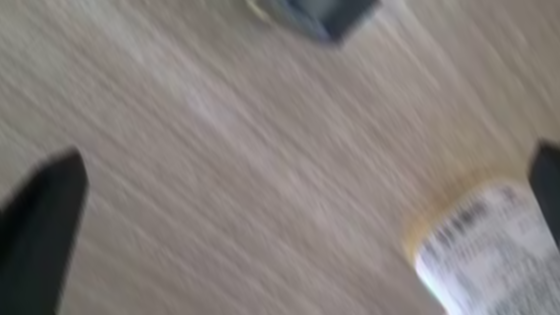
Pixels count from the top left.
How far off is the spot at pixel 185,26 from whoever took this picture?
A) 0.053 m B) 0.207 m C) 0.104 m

B

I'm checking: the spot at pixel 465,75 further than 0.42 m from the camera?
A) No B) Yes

A

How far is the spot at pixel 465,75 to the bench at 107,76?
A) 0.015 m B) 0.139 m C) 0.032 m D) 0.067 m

B

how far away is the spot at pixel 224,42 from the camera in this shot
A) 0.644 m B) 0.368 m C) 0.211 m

C

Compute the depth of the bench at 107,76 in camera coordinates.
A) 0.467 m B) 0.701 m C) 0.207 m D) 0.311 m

C

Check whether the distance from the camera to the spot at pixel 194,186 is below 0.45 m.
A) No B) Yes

B

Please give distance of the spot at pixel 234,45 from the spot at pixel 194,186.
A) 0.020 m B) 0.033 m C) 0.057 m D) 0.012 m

C

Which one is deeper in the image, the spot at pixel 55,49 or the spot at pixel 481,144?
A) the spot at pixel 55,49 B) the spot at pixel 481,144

B

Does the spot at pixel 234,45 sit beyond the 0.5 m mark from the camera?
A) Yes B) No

B

